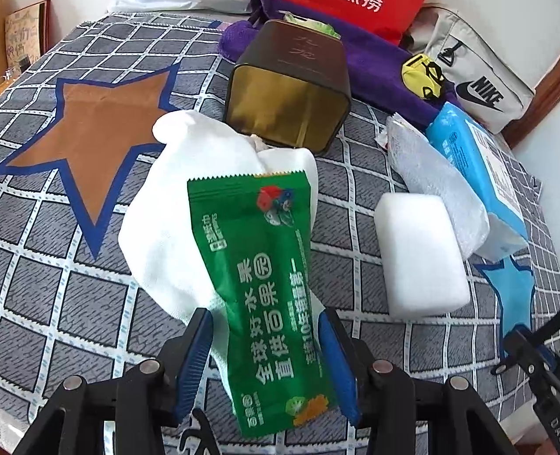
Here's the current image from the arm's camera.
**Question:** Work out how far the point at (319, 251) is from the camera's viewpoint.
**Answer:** Close to 0.163 m.

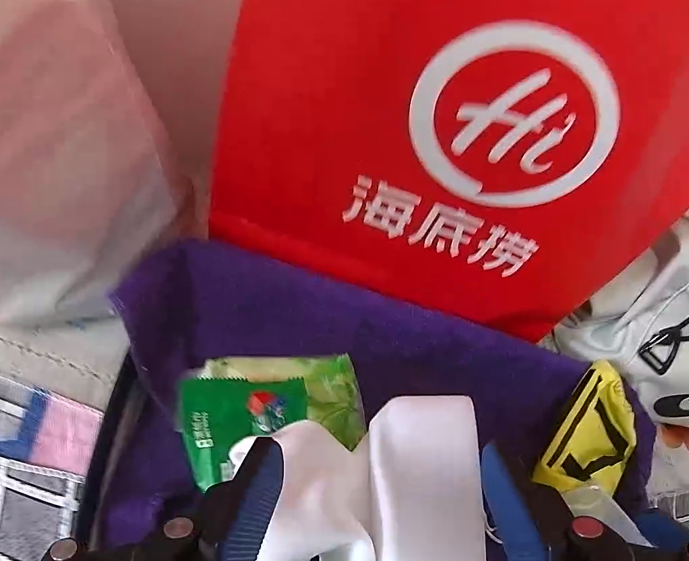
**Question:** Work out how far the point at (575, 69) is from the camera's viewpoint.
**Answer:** Close to 0.122 m.

